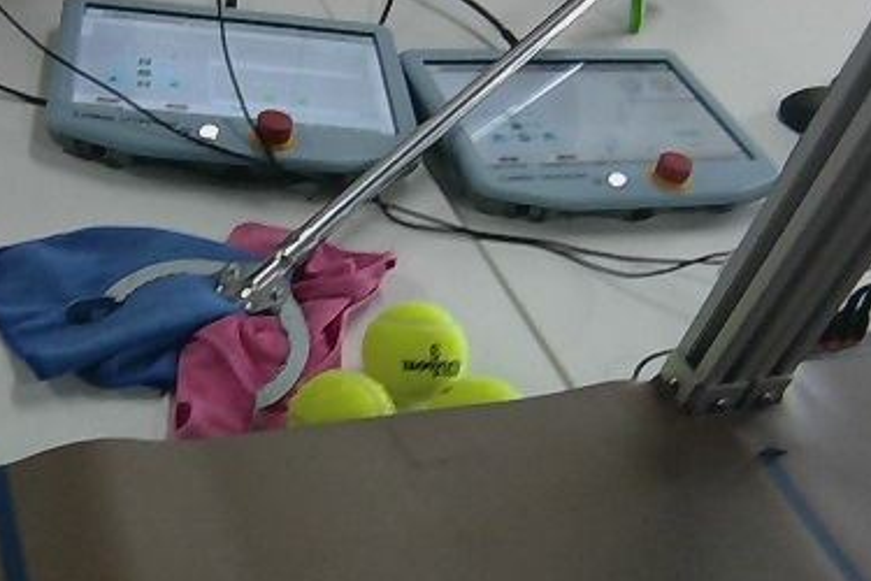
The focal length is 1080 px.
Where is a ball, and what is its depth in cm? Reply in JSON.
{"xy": [412, 340], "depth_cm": 69.0}
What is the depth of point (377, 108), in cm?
91.8
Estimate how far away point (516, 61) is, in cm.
94.1
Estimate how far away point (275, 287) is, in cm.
73.8
